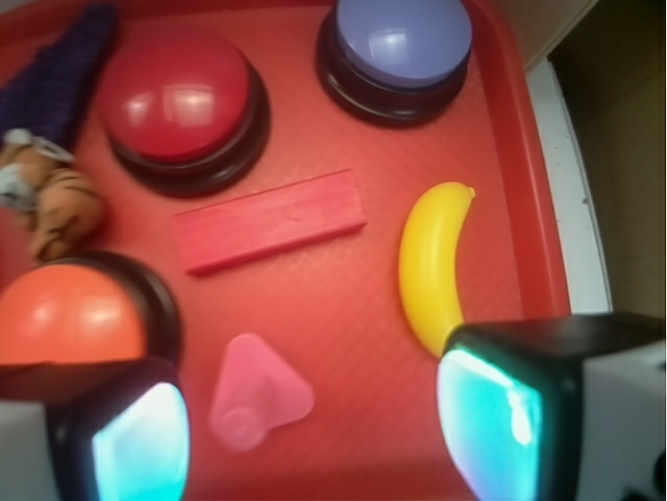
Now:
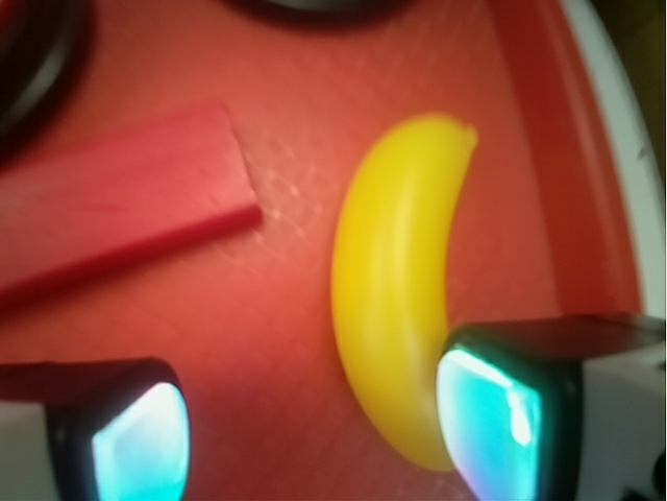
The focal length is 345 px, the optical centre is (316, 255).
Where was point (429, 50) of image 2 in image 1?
[453, 141]
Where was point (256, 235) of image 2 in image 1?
[358, 237]
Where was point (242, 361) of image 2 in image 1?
[349, 301]
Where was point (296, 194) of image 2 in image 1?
[379, 217]
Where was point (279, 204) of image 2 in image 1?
[370, 221]
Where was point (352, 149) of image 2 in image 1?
[409, 195]
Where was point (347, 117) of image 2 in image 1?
[406, 177]
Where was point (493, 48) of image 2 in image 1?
[490, 139]
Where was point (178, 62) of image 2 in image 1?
[318, 143]
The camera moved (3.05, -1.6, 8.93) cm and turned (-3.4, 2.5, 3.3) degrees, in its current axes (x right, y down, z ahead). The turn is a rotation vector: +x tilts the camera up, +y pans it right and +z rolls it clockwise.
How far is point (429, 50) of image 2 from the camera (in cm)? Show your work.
Match in image 1: (453, 141)
Lens distortion: too large to triangulate
Estimated depth ≈ 10.9 cm
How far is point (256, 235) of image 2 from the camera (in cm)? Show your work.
Match in image 1: (358, 237)
Lens distortion: small
Without the rotation = (358, 237) rotated by (3.4, -2.5, -3.3) degrees = (341, 215)
Shift in x = 341 - 256 = 85 px
Pixels from centre = 341 - 316 = 25 px
Depth = (focal length * move right - pixels from centre * move ahead) / shift = (345 * 3.05 - 25 * 8.93) / 85 = (1052.25 - 223.25) / 85 = 829 / 85 = 9.8 cm
